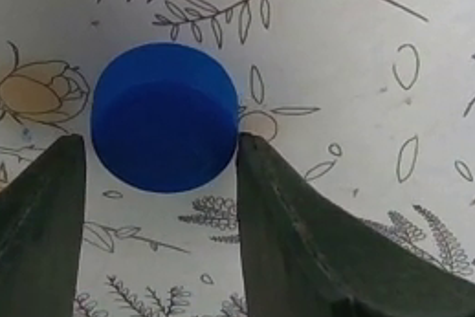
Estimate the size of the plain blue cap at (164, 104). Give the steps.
Actual size ≈ 3.0 cm
Opposite edges: (164, 43), (164, 191)
Apparent size = 191 − 43 = 148 px
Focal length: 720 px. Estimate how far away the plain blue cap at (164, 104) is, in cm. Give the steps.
Depth = focal length × actual size / apparent size = 720 × 3.0 / 148 = 14.6 cm
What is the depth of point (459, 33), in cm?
14.2
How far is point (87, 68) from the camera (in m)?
0.15
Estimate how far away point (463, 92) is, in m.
0.15
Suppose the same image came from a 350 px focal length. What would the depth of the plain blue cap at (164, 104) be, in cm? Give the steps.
Depth = focal length × actual size / apparent size = 350 × 3.0 / 148 = 7.1 cm
